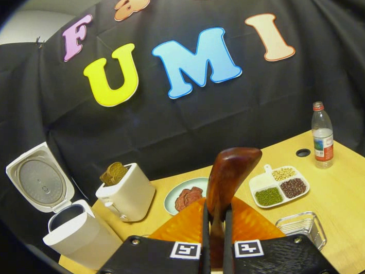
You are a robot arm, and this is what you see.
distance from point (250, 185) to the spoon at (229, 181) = 42.8 cm
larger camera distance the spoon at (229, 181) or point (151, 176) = point (151, 176)
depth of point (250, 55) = 61.4 cm
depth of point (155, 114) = 79.7 cm
